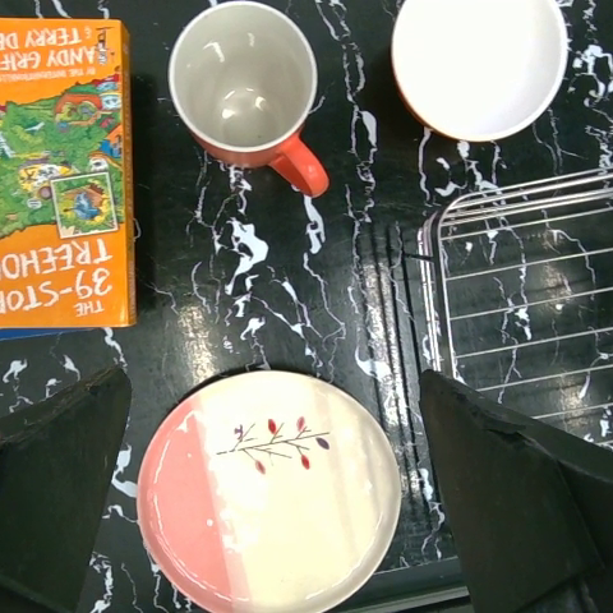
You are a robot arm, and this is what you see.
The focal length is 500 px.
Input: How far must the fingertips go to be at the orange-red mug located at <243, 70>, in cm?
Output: 26.3 centimeters
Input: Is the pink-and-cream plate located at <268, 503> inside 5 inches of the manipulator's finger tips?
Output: No
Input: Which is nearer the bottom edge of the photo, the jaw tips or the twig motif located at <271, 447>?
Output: The twig motif located at <271, 447>
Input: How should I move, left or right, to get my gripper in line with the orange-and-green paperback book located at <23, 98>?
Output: Left
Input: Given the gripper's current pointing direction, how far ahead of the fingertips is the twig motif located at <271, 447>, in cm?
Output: 9.2 centimeters
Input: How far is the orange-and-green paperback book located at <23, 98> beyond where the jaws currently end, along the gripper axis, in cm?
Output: 22.5 centimeters
